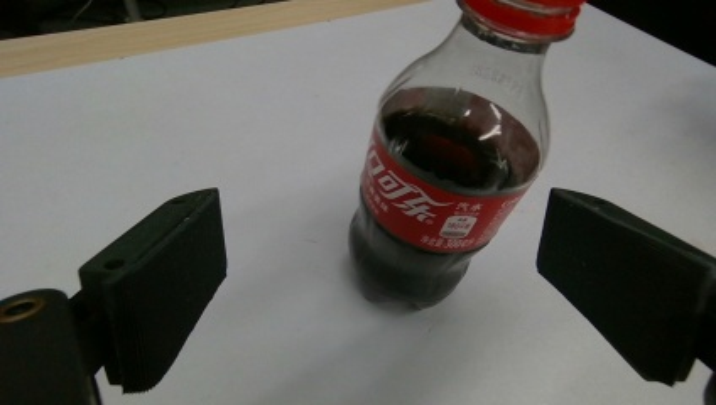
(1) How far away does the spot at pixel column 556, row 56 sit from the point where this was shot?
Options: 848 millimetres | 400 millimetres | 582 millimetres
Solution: 400 millimetres
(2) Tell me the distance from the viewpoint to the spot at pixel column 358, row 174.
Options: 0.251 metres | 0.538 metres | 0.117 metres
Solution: 0.251 metres
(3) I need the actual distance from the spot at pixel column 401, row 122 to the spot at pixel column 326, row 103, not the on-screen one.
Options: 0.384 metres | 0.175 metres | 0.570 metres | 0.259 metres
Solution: 0.175 metres
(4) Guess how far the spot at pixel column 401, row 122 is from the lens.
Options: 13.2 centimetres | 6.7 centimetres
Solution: 13.2 centimetres
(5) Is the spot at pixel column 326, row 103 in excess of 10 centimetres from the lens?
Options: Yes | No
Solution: Yes
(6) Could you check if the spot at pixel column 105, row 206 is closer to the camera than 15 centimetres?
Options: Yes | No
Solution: No
